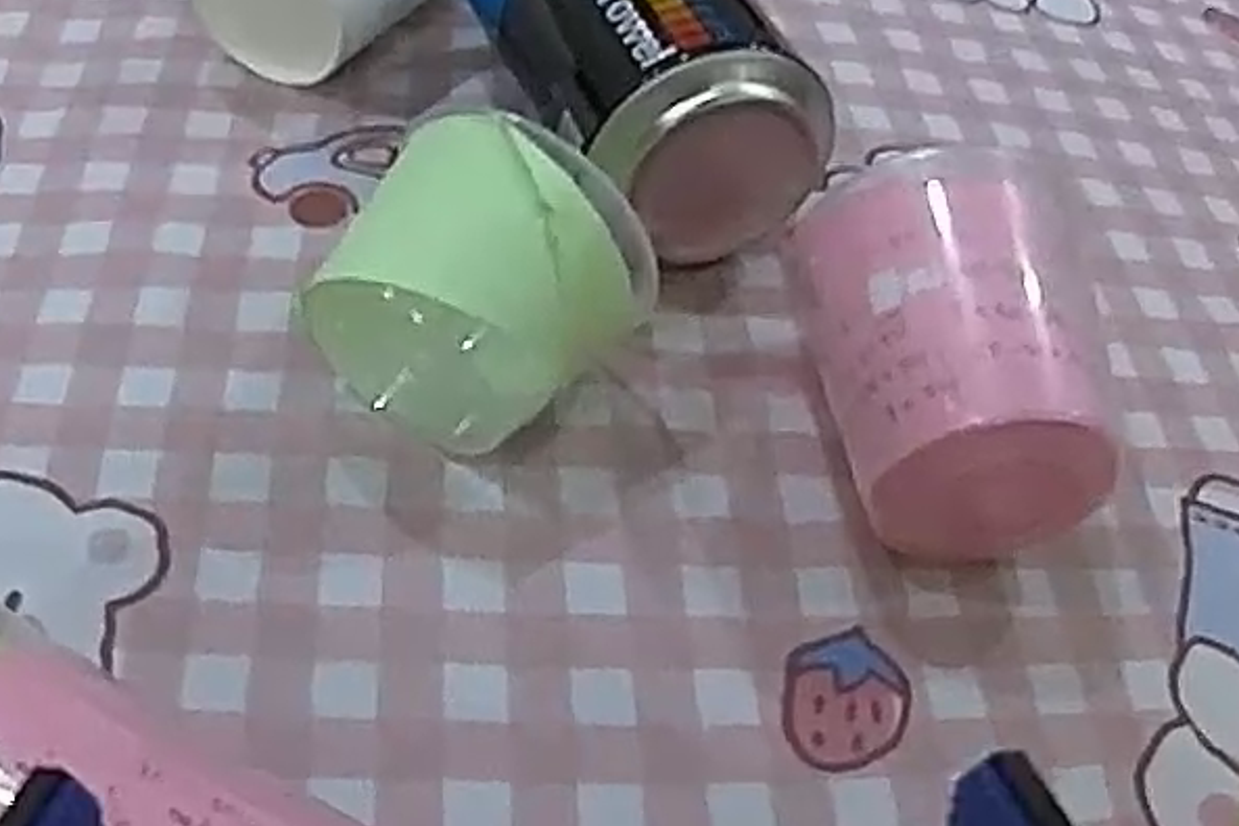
<question>Would you need to subtract from the pink cup's x-coordinate to reach the centre's x? Answer in JSON.</question>
<answer>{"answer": "yes"}</answer>
<question>Nudging the pink cup so it sits nearer the image's vertical centre line means moving it which way, right or left? Answer in JSON.</question>
<answer>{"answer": "left"}</answer>
